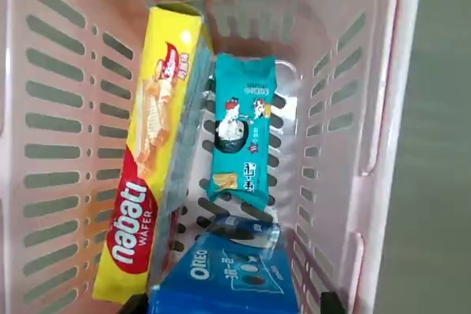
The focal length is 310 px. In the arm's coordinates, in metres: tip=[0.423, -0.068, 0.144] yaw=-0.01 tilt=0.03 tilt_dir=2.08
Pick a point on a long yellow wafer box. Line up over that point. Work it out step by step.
Long yellow wafer box: at (176, 61)
Where the gripper would land: (237, 295)
Gap right in the picture ~ -0.039 m
Gap up in the picture ~ 0.130 m
Picture right, in the arm's axes = (cos(yaw), sin(yaw)) = (cos(-0.01), sin(-0.01)) = (1.000, -0.010)
Picture up, in the arm's axes = (-sin(yaw), cos(yaw)) = (0.010, 1.000)
Move = gap right * picture right + gap up * picture up = -0.039 * (1.000, -0.010) + 0.130 * (0.010, 1.000) = (-0.038, 0.130) m
New position = tip + move = (0.423, -0.068) + (-0.038, 0.130) = (0.385, 0.062) m
Length of the move = sqrt((-0.038)**2 + 0.130**2) = 0.135 m
Lined up before the move (within 0.02 m)? 0.135 >= 0.02, so no
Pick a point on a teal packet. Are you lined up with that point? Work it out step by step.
Teal packet: at (245, 82)
Where the gripper would land: (237, 295)
Gap right in the picture ~ 0.000 m
Gap up in the picture ~ 0.132 m
Picture right, in the arm's axes = (cos(yaw), sin(yaw)) = (cos(-0.01), sin(-0.01)) = (1.000, -0.010)
Picture up, in the arm's axes = (-sin(yaw), cos(yaw)) = (0.010, 1.000)
Move = gap right * picture right + gap up * picture up = 0.000 * (1.000, -0.010) + 0.132 * (0.010, 1.000) = (0.001, 0.132) m
New position = tip + move = (0.423, -0.068) + (0.001, 0.132) = (0.424, 0.064) m
Length of the move = sqrt(0.001**2 + 0.132**2) = 0.132 m
Lined up (within 0.02 m)? 0.132 >= 0.02, so no
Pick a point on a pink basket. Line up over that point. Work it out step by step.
Pink basket: at (73, 49)
Where the gripper would land: (237, 295)
Gap right in the picture ~ -0.104 m
Gap up in the picture ~ 0.138 m
Picture right, in the arm's axes = (cos(yaw), sin(yaw)) = (cos(-0.01), sin(-0.01)) = (1.000, -0.010)
Picture up, in the arm's axes = (-sin(yaw), cos(yaw)) = (0.010, 1.000)
Move = gap right * picture right + gap up * picture up = -0.104 * (1.000, -0.010) + 0.138 * (0.010, 1.000) = (-0.103, 0.139) m
New position = tip + move = (0.423, -0.068) + (-0.103, 0.139) = (0.320, 0.071) m
Length of the move = sqrt((-0.103)**2 + 0.139**2) = 0.173 m
Lined up before the move (within 0.02 m)? 0.173 >= 0.02, so no
